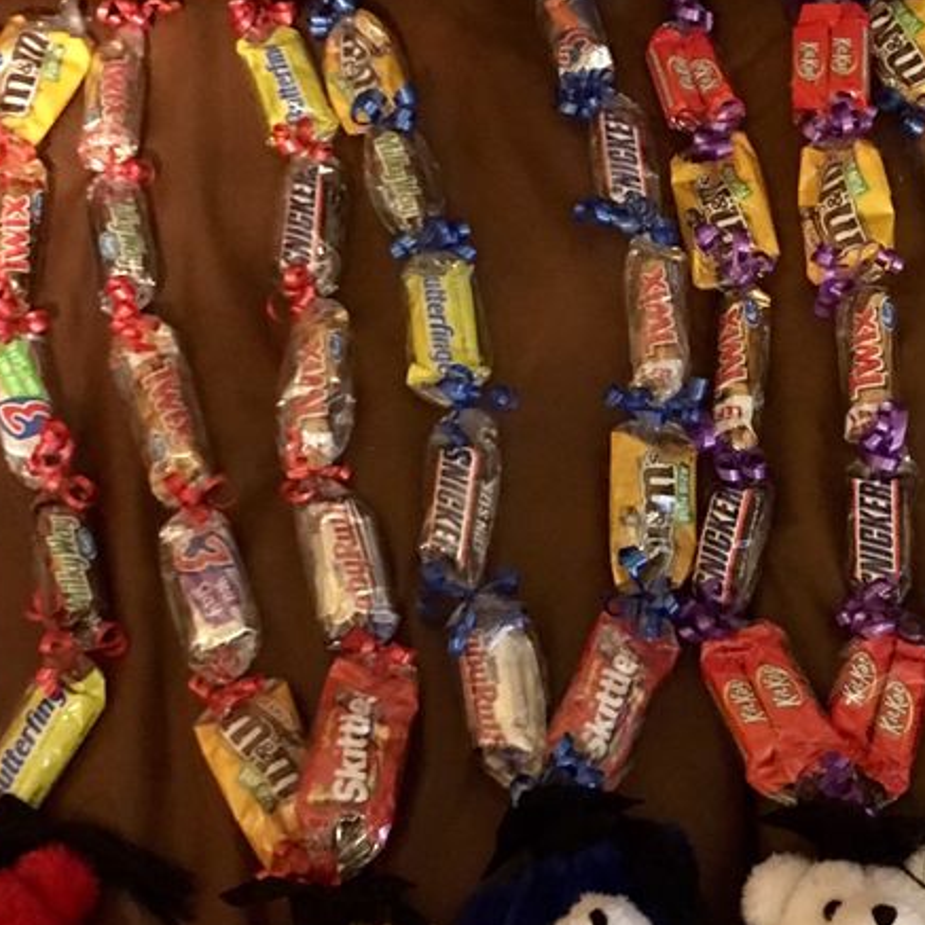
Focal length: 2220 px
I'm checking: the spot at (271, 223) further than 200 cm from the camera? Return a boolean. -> False
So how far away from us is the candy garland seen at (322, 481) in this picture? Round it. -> 98 cm
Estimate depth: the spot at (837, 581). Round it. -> 97 cm
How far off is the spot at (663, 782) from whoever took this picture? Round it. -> 94 cm
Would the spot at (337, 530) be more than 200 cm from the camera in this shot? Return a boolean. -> False
